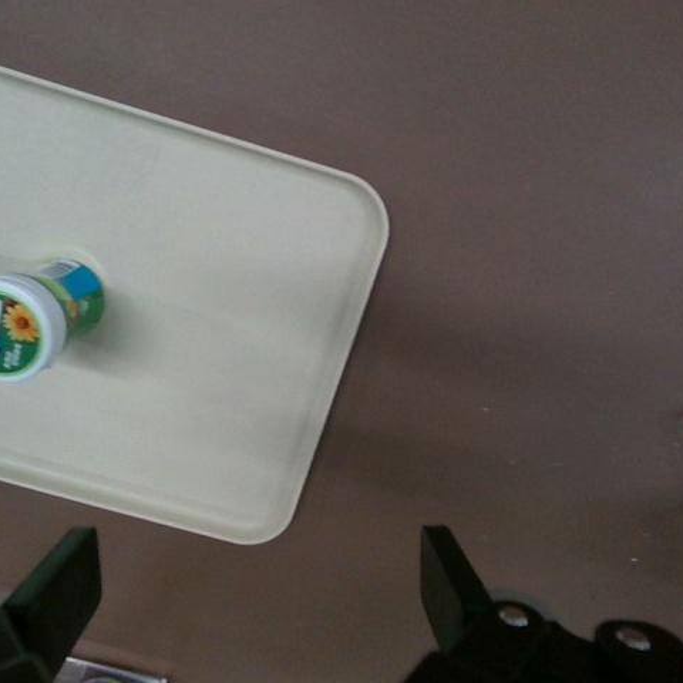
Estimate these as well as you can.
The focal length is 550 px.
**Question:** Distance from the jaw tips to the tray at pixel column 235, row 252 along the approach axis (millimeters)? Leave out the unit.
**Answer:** 202

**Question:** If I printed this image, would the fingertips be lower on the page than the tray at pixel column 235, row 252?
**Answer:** yes

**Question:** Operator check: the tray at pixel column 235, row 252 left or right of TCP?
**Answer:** left

